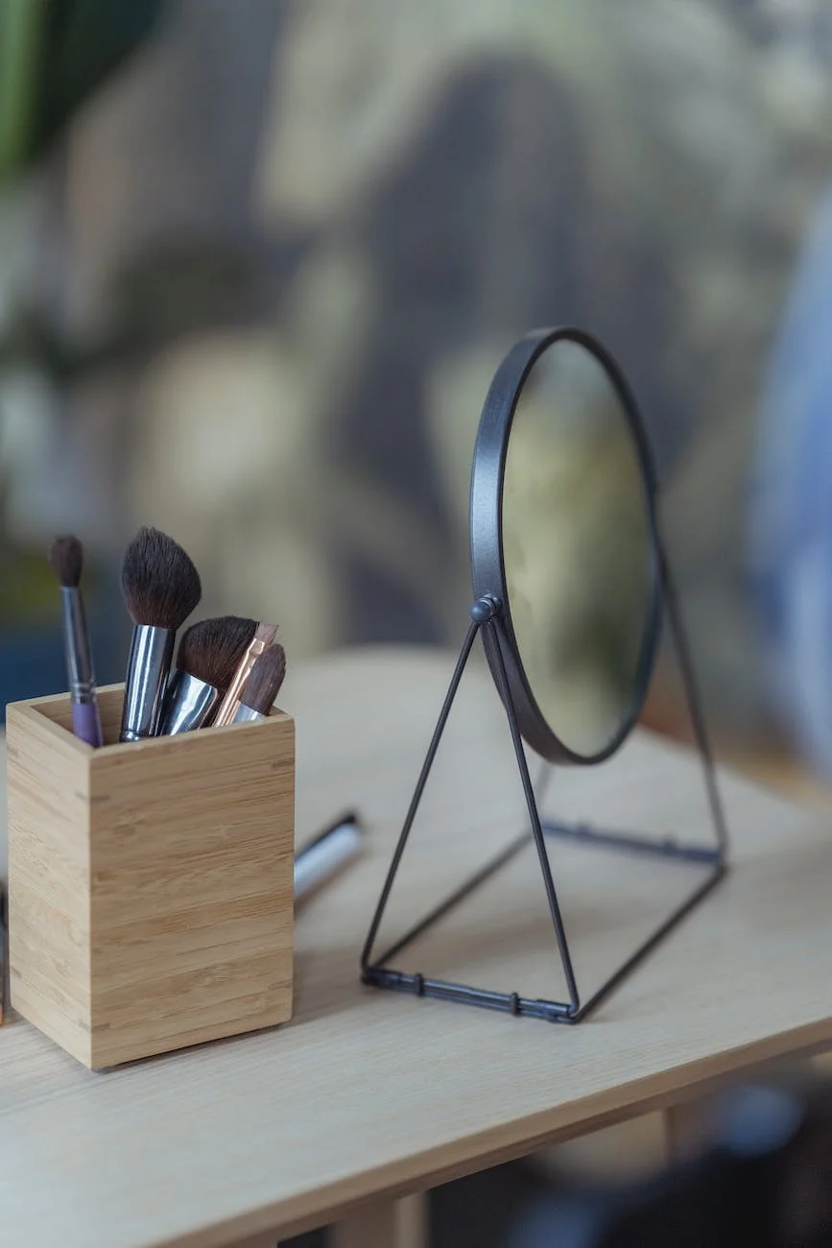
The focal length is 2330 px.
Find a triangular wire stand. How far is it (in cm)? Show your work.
Position in the image: (536, 830)
Opposite edges: (462, 1002), (668, 564)
Apparent size = √((668 − 462)² + (1002 − 564)²) = 484 px
True size ≈ 19.2 cm
Depth = focal length × true size ÷ apparent size = 2330 × 19.2 ÷ 484 = 92.4 cm
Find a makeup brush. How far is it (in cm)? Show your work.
Position in the image: (154, 622)
Opposite edges: (138, 739), (163, 535)
Apparent size = √((163 − 138)² + (739 − 535)²) = 206 px
True size ≈ 7.6 cm
Depth = focal length × true size ÷ apparent size = 2330 × 7.6 ÷ 206 = 86.0 cm
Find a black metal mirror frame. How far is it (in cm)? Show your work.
Position in the image: (535, 723)
Opposite edges: (531, 1012), (565, 328)
Apparent size = √((565 − 531)² + (1012 − 328)²) = 685 px
True size ≈ 26.7 cm
Depth = focal length × true size ÷ apparent size = 2330 × 26.7 ÷ 685 = 90.8 cm
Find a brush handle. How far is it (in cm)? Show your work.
Position in the image: (80, 668)
Opposite edges: (69, 586), (90, 744)
Apparent size = √((90 − 69)² + (744 − 586)²) = 159 px
True size ≈ 5.7 cm
Depth = focal length × true size ÷ apparent size = 2330 × 5.7 ÷ 159 = 83.5 cm
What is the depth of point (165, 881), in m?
0.841
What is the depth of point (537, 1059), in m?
0.865
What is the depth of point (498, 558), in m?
0.884
